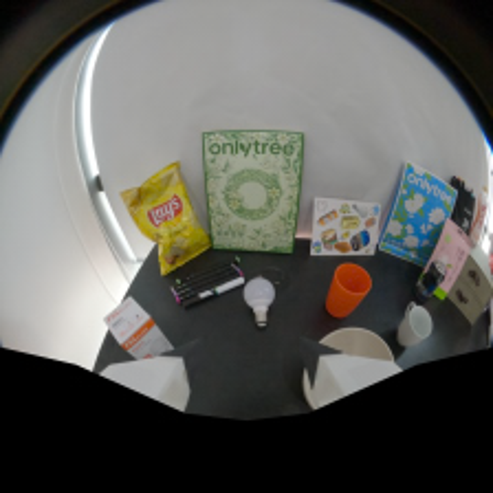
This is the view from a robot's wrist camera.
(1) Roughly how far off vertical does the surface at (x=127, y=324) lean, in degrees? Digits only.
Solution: 87
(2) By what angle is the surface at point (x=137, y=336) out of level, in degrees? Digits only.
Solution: 85
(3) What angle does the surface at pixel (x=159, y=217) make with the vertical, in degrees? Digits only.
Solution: 40
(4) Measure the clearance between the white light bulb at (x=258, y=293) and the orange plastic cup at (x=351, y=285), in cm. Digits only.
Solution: 9.7
